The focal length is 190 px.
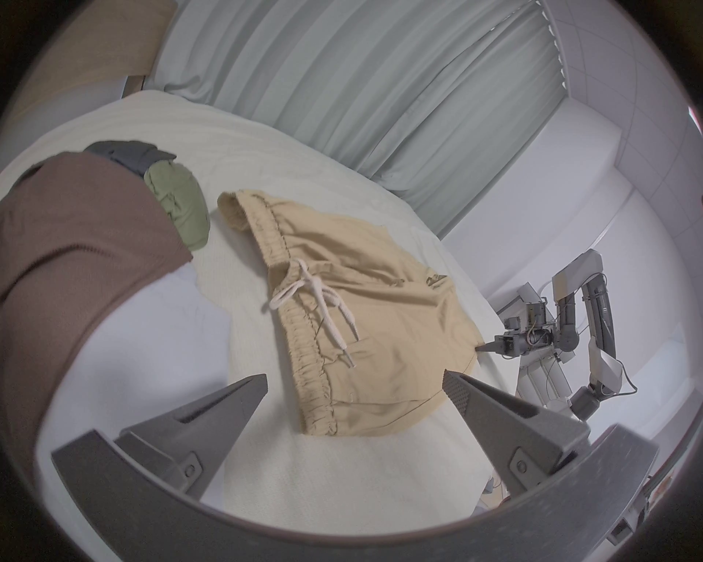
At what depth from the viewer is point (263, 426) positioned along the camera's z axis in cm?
11.3

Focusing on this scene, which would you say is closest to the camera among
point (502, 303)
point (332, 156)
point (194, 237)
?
point (194, 237)

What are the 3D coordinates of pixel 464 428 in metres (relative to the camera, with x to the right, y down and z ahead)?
(0.176, 0.230, 0.224)

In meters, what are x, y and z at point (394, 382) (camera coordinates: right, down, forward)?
(0.049, 0.117, 0.200)

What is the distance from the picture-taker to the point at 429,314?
359mm

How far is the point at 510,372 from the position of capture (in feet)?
1.687

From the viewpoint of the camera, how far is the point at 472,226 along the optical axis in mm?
1867

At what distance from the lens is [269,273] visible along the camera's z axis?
0.197 meters

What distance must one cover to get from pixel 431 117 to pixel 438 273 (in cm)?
116.7

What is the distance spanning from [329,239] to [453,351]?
33.1 centimetres

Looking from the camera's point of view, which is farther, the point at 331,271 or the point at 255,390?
the point at 331,271

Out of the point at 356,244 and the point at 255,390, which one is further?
the point at 356,244

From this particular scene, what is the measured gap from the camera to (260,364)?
147 mm

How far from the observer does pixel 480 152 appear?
127.9 cm

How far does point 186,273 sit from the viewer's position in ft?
0.450

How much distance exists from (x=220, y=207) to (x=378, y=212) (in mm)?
576

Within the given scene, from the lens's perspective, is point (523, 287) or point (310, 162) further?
point (523, 287)

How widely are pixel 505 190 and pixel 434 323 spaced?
220.1 centimetres

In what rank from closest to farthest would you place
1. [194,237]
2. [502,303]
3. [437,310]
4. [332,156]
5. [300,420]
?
[300,420] < [194,237] < [437,310] < [332,156] < [502,303]

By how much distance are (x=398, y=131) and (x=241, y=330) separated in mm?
1398

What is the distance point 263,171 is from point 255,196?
0.807 ft

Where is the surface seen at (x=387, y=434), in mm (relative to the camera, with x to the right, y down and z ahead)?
(36, 152, 157)

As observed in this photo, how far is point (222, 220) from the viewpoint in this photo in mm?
219
